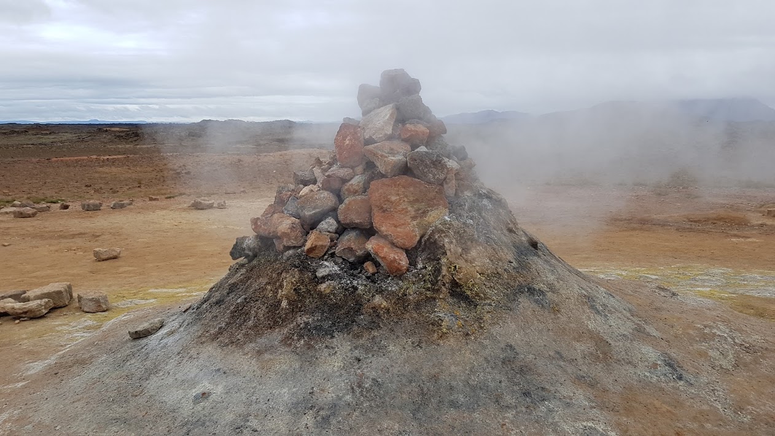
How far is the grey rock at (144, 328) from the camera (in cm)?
469.5
